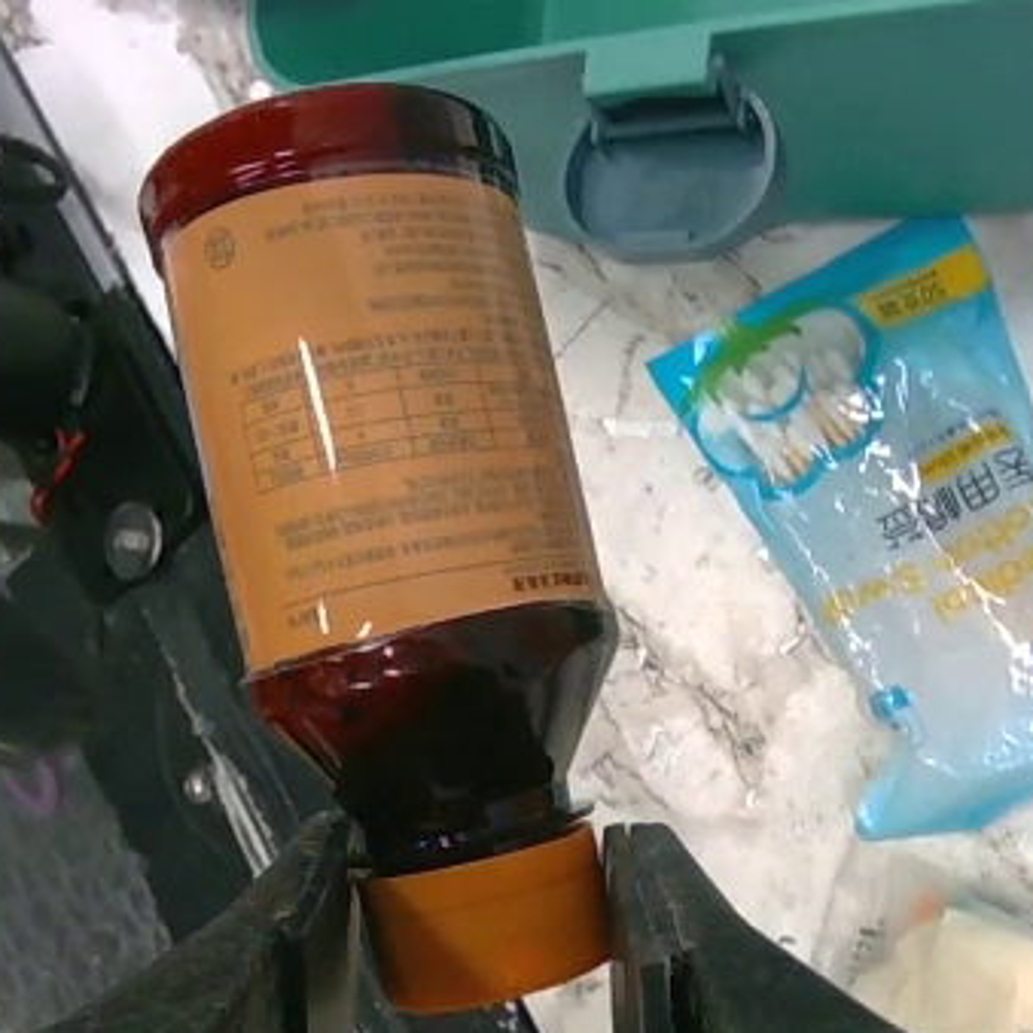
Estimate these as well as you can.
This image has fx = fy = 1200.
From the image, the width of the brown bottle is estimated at 4.0 centimetres.
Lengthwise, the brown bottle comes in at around 9.7 centimetres.
